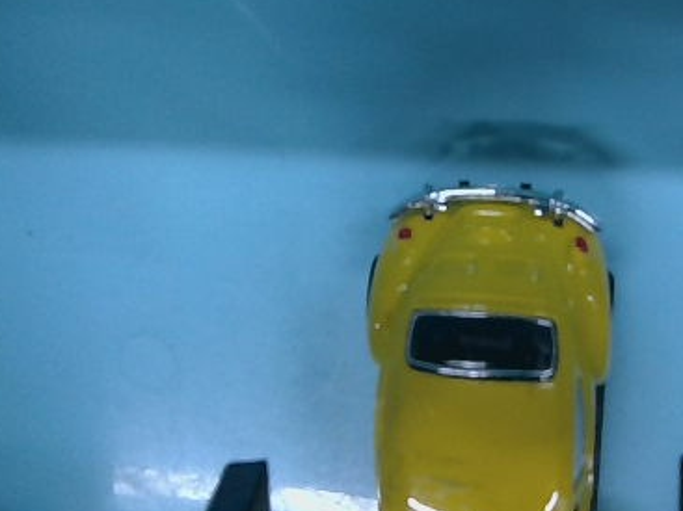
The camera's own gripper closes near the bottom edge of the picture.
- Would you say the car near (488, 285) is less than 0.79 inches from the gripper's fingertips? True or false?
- False
